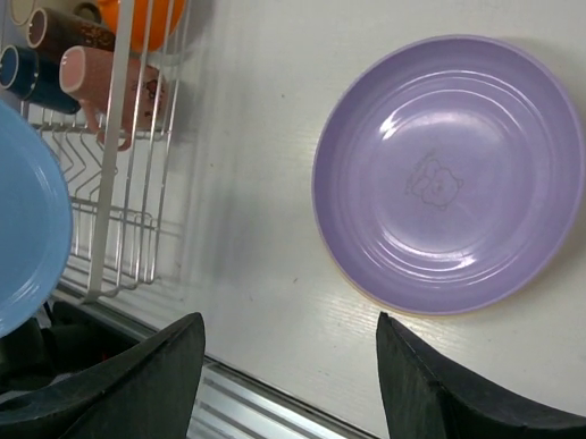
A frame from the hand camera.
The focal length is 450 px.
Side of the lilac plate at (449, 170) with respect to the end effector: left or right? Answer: right
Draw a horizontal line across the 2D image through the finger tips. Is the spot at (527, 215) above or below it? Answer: The spot at (527, 215) appears above the finger tips in the 2D image.
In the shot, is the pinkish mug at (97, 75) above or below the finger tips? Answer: The pinkish mug at (97, 75) appears above the finger tips in the shot.
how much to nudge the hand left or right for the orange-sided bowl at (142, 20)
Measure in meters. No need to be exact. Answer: Maybe 0.16m left.
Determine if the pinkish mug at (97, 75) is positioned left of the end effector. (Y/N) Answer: Y
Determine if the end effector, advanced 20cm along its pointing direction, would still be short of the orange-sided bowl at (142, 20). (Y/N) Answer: Y
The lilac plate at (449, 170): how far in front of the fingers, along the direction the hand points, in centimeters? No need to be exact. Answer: It's 19cm.
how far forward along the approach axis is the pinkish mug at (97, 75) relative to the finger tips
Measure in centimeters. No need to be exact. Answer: 33cm in the pointing direction.
